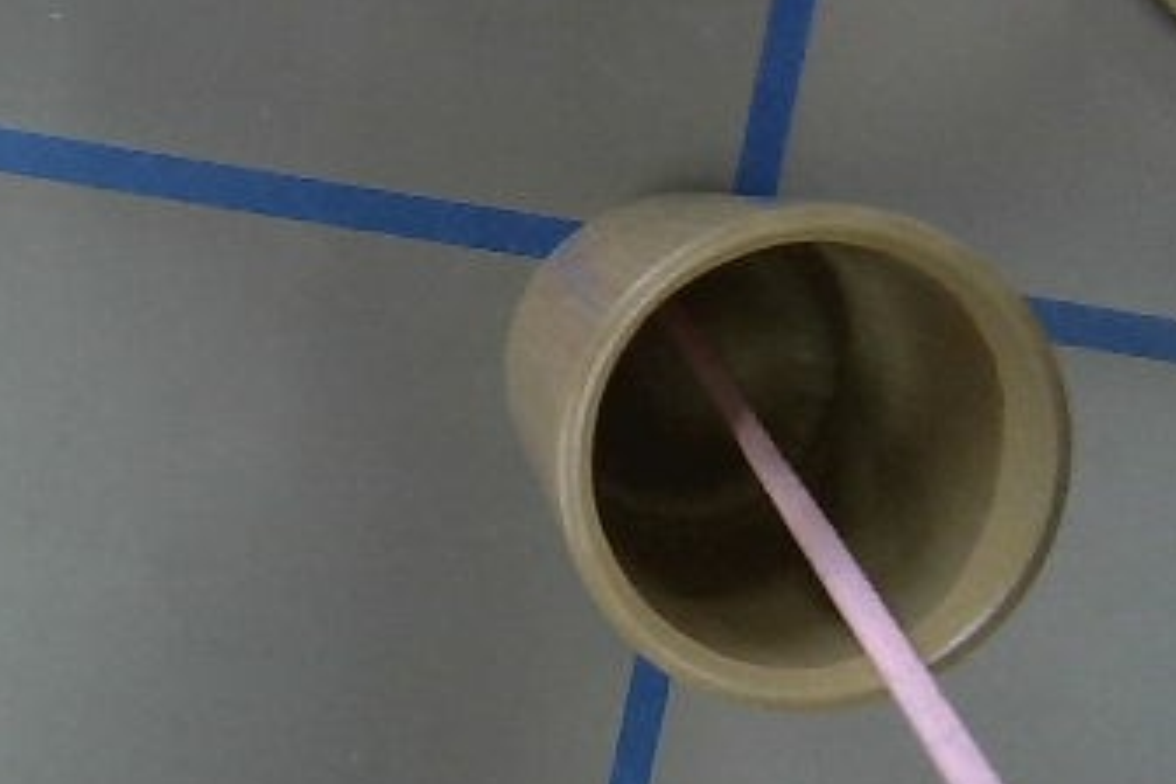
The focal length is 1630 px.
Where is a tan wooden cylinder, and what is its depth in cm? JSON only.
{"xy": [565, 407], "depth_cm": 26.2}
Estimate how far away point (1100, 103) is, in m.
0.37
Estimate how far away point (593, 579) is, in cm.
26.4
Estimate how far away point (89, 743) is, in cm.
40.5
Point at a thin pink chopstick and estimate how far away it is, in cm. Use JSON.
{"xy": [918, 673], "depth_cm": 25.7}
